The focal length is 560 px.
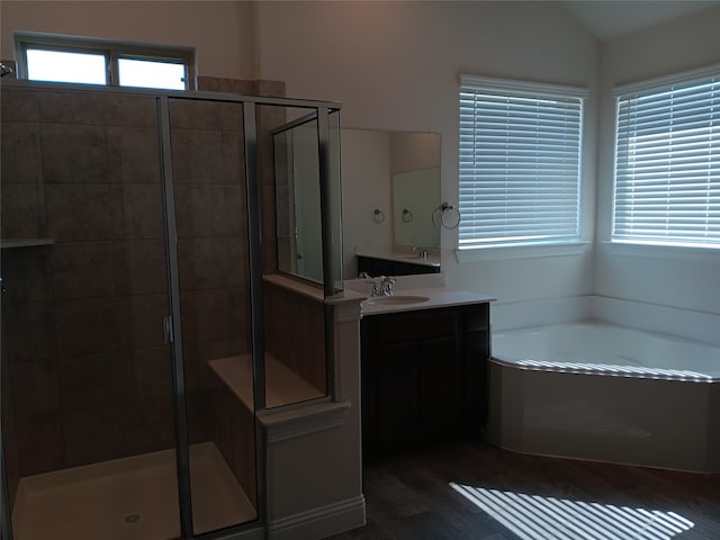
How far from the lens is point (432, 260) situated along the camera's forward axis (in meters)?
3.69

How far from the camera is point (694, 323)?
3691 millimetres

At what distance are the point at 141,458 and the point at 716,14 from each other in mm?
4289

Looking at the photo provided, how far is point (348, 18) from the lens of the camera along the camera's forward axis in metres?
3.30

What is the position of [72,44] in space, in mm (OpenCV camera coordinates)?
(-1425, -1119, 2758)

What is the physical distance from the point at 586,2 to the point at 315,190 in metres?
2.70

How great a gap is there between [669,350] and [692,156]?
50.5 inches

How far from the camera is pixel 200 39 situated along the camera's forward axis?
2.96 metres

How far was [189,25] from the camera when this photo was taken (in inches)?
115

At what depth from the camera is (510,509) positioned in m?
2.59

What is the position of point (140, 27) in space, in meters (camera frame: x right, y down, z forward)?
(-1.12, -1.23, 2.83)

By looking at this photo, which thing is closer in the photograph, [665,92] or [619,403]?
[619,403]

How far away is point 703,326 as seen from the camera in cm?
364

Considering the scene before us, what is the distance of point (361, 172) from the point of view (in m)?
3.36

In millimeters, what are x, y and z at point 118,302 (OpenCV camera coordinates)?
(-1235, 164, 2846)

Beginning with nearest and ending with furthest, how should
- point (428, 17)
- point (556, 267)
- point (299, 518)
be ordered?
1. point (299, 518)
2. point (428, 17)
3. point (556, 267)

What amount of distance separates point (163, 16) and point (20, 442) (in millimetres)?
2252

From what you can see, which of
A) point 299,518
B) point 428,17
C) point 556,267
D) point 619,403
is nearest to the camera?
point 299,518

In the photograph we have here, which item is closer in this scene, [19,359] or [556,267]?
[19,359]

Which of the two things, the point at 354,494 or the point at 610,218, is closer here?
the point at 354,494

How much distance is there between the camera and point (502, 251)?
395 cm

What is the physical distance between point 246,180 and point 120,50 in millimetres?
1213

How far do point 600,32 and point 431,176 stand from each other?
1779mm
